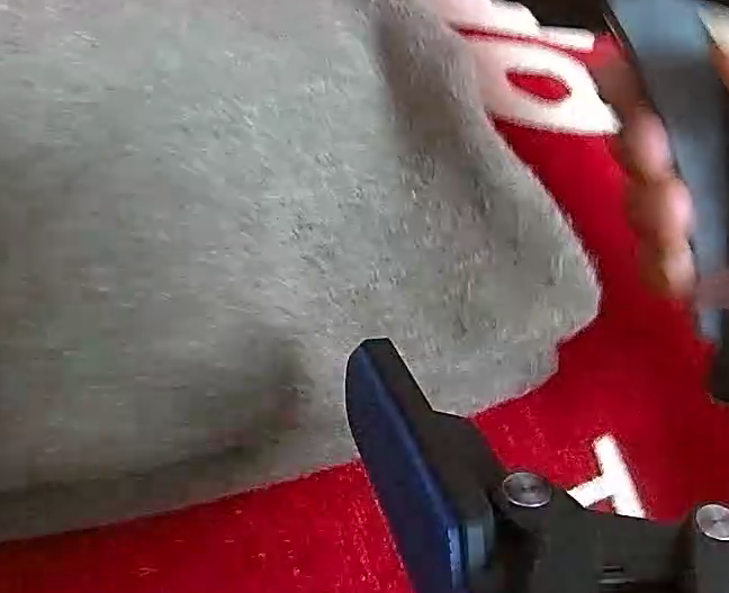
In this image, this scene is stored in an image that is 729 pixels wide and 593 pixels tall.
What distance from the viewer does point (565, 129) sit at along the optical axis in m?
0.302

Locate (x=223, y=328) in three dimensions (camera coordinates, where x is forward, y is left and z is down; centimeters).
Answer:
(14.7, 3.0, 0.7)

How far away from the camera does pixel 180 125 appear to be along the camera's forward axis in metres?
0.155

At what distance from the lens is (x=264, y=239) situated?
159mm

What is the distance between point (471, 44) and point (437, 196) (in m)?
0.153

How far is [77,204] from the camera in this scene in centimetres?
13.7

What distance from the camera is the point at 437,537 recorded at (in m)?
0.084

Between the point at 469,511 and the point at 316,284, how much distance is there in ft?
0.287

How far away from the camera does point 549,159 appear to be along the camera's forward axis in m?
0.284

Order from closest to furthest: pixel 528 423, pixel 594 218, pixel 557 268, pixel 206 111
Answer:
pixel 206 111, pixel 557 268, pixel 528 423, pixel 594 218

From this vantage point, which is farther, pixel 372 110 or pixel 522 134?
pixel 522 134

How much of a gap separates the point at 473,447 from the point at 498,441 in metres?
0.108

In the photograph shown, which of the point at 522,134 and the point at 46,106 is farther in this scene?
the point at 522,134

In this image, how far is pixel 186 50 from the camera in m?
0.163

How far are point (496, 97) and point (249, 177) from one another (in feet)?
0.538

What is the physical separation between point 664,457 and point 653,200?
4.37 inches

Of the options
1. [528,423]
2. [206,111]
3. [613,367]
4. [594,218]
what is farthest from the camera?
[594,218]

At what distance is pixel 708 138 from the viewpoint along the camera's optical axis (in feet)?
0.492

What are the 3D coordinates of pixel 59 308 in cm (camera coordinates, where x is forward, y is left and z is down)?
(13.1, 6.1, 0.4)

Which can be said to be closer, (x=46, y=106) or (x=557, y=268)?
(x=46, y=106)

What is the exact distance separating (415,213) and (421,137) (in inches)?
0.89

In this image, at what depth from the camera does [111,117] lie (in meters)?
0.146

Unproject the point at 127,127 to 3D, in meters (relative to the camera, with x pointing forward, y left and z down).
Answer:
(0.148, 0.053, -0.038)
